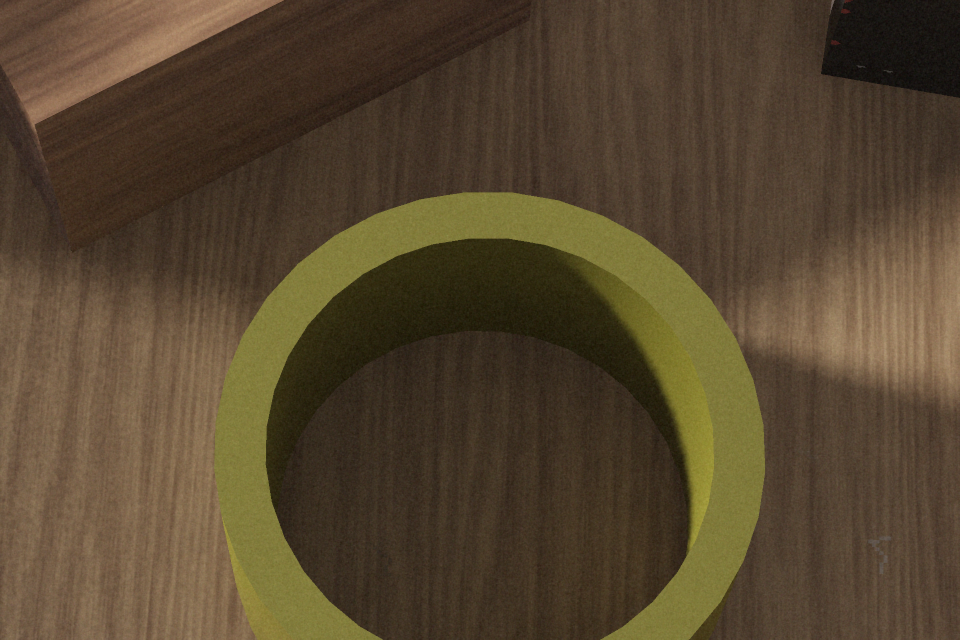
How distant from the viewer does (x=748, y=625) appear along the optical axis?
0.530 m

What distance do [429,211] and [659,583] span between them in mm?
84

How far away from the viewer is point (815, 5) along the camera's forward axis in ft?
1.879

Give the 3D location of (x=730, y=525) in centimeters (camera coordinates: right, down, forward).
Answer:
(4.2, 3.4, 48.6)

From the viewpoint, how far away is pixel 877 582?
0.533m

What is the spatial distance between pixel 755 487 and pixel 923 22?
104 mm

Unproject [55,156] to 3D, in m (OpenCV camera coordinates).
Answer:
(-0.075, -0.029, 0.509)

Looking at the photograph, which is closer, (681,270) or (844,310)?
(681,270)

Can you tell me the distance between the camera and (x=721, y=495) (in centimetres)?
48.8

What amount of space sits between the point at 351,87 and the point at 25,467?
9.5 centimetres

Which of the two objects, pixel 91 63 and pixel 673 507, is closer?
pixel 91 63

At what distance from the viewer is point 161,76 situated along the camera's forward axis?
0.504m

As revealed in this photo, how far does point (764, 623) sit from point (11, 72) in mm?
168

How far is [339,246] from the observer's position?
501 mm

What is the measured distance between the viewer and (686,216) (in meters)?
0.557

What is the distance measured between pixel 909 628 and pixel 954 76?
0.353 feet

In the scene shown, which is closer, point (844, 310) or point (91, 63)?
point (91, 63)

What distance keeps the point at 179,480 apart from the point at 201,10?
0.297 feet

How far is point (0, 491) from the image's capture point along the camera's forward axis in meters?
0.535

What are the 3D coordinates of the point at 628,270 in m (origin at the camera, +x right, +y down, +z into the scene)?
(0.026, -0.009, 0.501)

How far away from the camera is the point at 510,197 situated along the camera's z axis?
505 mm
